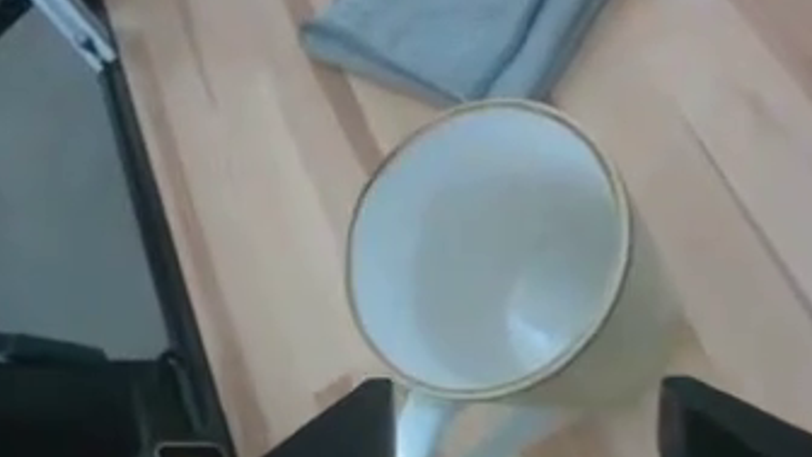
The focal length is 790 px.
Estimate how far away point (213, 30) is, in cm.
49.7
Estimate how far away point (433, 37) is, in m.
0.393
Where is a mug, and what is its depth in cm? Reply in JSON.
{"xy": [511, 303], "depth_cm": 34.9}
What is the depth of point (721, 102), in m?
0.338
